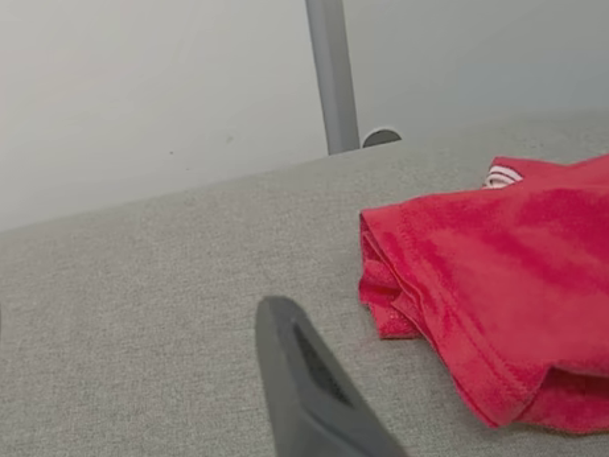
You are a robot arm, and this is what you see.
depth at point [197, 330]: 35.9 cm.
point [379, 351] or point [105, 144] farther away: Point [105, 144].
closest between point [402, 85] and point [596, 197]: Point [596, 197].
